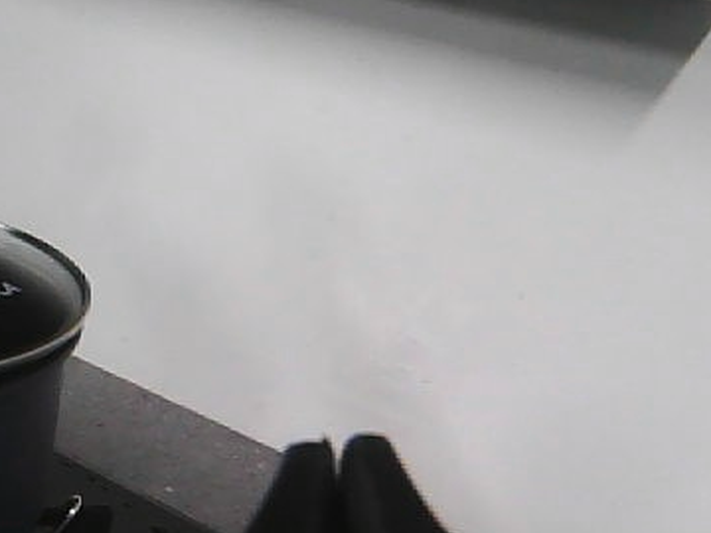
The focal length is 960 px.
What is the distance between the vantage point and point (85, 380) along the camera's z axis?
0.625m

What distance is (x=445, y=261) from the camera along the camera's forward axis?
51.7 cm

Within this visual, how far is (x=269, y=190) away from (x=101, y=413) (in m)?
0.171

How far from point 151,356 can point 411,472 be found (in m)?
0.195

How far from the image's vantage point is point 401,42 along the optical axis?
1.662ft

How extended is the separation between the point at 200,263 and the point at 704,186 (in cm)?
30.2

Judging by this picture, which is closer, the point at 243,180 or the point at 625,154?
the point at 625,154

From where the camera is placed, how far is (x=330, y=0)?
1.712 ft

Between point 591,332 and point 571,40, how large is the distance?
0.144 meters

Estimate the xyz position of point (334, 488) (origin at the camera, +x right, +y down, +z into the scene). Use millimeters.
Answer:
(-2, 23, 103)

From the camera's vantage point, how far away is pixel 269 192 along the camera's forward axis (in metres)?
0.565

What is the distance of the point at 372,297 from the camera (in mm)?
544

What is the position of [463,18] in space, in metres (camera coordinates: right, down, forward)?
(0.054, -0.125, 0.488)

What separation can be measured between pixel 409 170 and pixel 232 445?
201 millimetres

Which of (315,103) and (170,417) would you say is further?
(170,417)

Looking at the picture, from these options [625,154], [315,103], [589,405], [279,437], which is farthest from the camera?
[279,437]

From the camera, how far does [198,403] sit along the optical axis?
624 mm

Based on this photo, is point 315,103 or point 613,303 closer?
point 613,303

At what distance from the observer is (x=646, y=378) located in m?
0.475

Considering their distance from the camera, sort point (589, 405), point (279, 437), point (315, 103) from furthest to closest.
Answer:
point (279, 437), point (315, 103), point (589, 405)

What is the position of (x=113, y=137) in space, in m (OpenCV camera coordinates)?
(-0.155, -0.083, 0.617)

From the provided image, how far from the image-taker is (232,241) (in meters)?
0.586

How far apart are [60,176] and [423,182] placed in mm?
270
